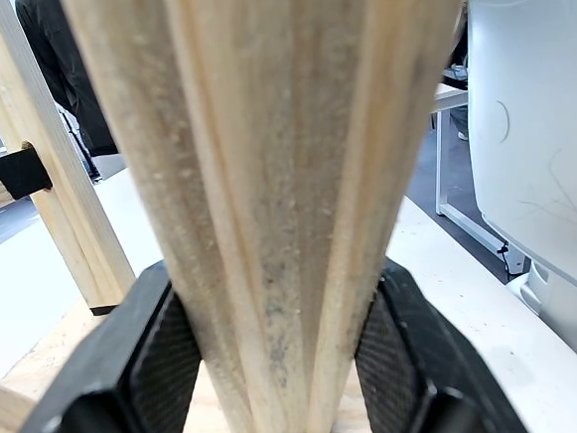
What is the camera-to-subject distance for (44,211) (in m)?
0.183

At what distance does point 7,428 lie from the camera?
0.392ft

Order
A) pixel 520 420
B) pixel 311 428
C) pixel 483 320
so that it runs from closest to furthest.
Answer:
pixel 520 420
pixel 311 428
pixel 483 320

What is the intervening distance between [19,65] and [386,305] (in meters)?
0.203

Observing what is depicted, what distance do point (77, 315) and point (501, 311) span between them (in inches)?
11.28

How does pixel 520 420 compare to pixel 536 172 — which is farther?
pixel 536 172

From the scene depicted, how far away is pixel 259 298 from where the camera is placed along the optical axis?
0.062 metres

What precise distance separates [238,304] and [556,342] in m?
0.171

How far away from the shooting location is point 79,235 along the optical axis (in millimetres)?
188

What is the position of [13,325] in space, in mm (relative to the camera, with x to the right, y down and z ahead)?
(-221, 87, 233)

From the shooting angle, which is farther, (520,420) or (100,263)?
(100,263)

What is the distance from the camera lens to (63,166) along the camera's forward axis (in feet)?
0.570

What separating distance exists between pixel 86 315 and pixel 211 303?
21.3cm

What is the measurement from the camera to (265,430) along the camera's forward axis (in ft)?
0.325

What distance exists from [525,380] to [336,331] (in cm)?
12.4

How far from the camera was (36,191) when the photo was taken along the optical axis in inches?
6.66

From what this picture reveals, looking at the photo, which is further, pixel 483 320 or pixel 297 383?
pixel 483 320

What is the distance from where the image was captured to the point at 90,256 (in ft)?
0.637

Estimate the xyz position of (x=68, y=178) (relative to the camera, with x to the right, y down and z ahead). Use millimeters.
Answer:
(-128, -22, 177)

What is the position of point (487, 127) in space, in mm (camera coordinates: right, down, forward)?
(108, -48, 170)

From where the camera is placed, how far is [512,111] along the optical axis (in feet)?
0.485

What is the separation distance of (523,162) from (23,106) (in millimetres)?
253

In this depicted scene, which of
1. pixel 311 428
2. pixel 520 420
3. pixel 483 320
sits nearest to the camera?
pixel 520 420
